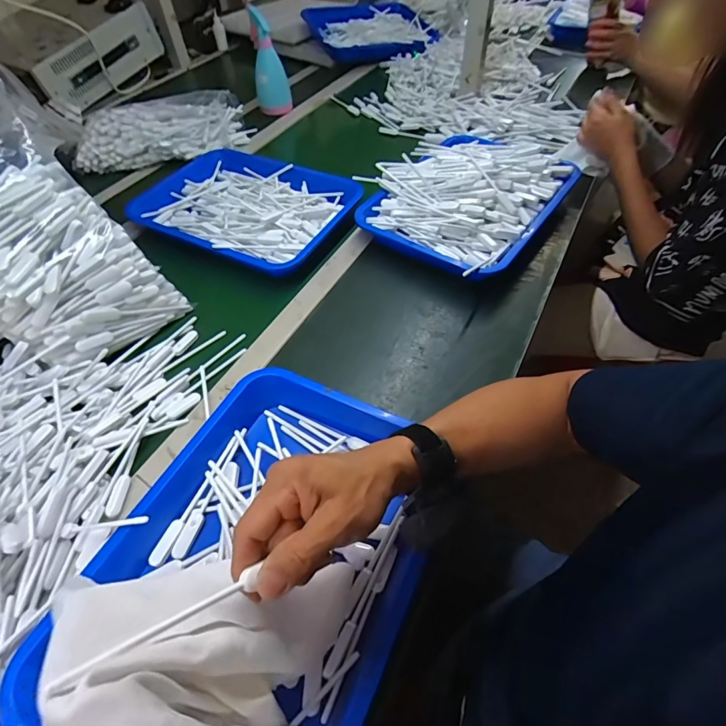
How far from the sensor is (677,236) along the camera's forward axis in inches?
27.66

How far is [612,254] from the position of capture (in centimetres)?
89.1

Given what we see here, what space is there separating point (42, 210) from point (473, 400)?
51.2cm

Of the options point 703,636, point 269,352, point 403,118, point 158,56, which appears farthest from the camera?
point 158,56

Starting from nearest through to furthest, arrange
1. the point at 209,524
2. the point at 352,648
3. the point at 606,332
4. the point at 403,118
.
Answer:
the point at 352,648 → the point at 209,524 → the point at 606,332 → the point at 403,118

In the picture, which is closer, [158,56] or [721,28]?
[721,28]

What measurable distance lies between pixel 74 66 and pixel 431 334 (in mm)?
1094

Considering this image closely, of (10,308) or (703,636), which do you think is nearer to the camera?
(703,636)

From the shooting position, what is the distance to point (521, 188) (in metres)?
0.704

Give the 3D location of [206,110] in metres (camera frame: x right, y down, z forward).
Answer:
(-0.337, -0.545, 0.898)

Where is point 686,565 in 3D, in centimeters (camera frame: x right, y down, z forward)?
(17.3, 10.8, 22.3)

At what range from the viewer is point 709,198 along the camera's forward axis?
0.651 meters

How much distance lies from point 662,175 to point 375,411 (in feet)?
2.884

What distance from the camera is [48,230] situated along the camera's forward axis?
0.474 m

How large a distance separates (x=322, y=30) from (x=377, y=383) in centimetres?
119.4

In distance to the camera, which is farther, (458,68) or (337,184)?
(458,68)

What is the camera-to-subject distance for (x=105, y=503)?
44.1 cm

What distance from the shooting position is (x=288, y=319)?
0.625 metres

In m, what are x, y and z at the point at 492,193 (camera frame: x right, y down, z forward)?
(0.215, -0.281, 0.690)

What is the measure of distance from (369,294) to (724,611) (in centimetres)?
51.6

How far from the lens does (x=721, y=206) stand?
24.70 inches

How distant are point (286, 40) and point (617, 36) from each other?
0.916 meters

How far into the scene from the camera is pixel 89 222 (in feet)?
1.652
